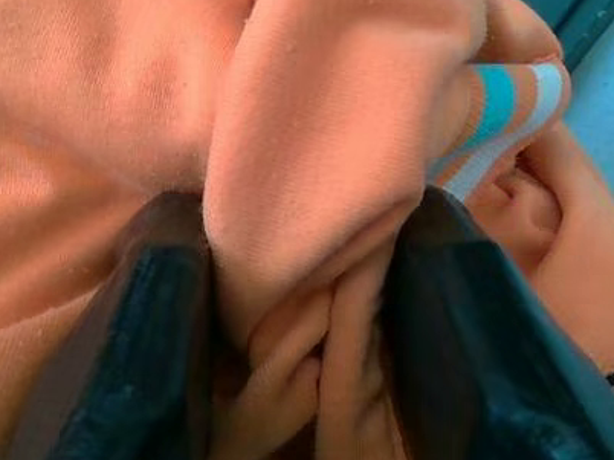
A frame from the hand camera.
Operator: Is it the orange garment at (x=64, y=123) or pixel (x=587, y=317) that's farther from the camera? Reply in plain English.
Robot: Measured from the camera, the farther of the orange garment at (x=64, y=123) and pixel (x=587, y=317) is pixel (x=587, y=317).
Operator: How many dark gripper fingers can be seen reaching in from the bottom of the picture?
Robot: Two fingers
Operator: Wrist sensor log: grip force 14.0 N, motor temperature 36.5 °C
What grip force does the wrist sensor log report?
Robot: 14.0 N
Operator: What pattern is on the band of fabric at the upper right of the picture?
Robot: Stripes
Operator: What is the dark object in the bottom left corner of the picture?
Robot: It is one of the gripper's fingers.
